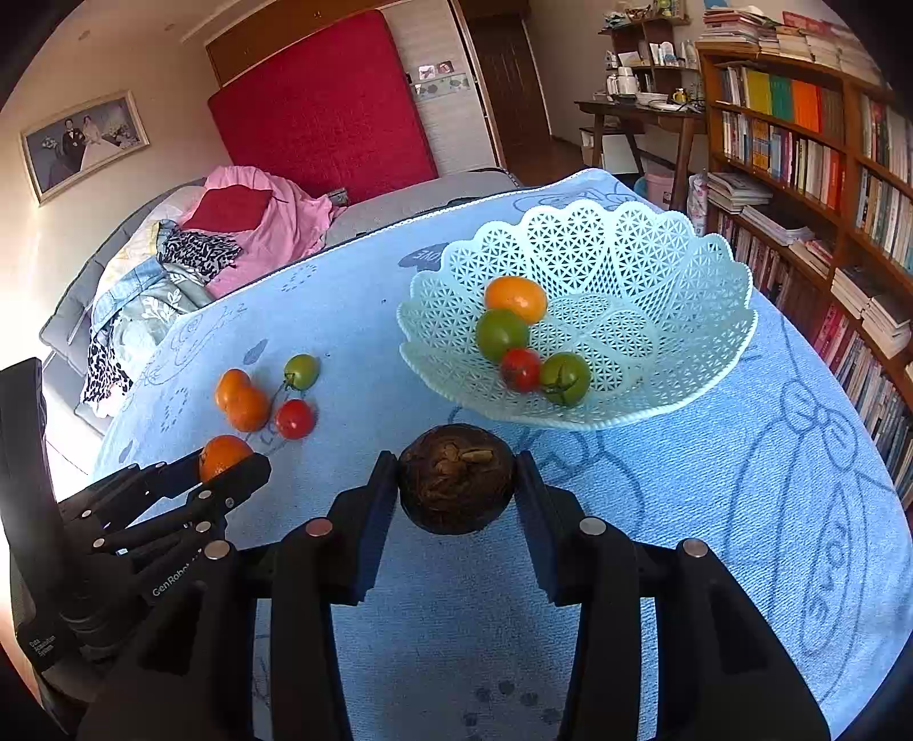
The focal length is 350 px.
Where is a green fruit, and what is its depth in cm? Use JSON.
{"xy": [501, 334], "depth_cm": 21.1}
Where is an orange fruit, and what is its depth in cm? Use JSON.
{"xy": [515, 298], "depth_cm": 22.9}
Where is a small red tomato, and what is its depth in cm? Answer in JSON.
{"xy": [521, 369], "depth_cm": 19.2}
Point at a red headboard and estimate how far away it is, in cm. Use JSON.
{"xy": [326, 114], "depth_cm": 218.0}
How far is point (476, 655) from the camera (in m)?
0.117
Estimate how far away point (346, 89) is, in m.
2.047
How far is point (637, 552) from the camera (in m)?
0.068
